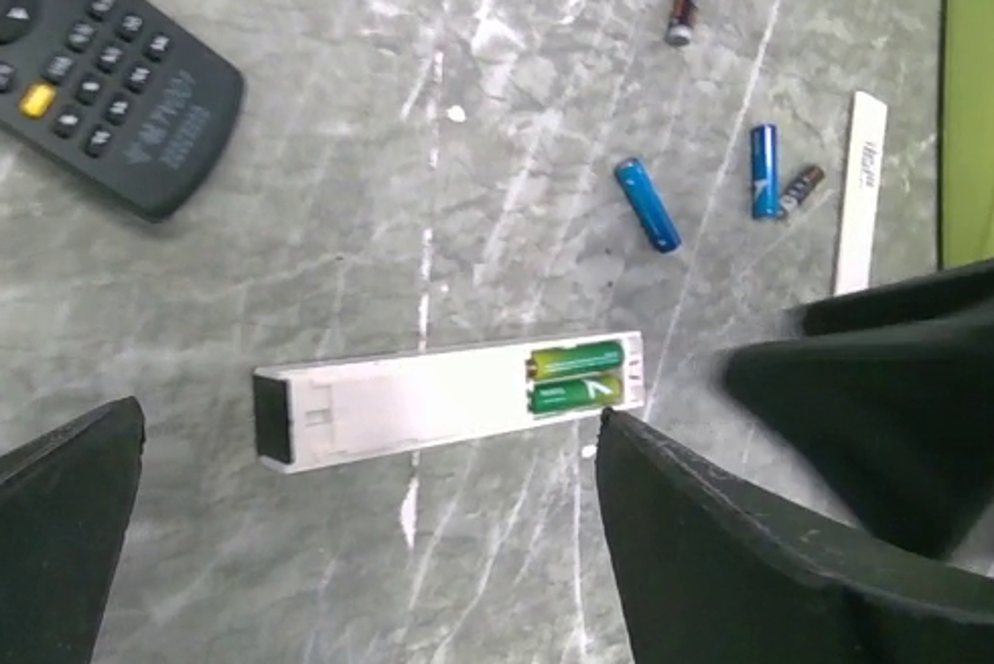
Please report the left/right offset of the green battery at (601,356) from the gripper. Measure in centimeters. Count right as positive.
+7.8
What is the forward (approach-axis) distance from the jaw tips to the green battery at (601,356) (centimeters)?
9.6
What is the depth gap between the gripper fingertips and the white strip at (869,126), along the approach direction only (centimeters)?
28.3
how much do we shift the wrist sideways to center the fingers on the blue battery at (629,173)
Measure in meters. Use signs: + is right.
+0.096
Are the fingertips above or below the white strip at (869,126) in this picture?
below
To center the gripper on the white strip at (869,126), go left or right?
right
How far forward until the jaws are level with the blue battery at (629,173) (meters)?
0.171
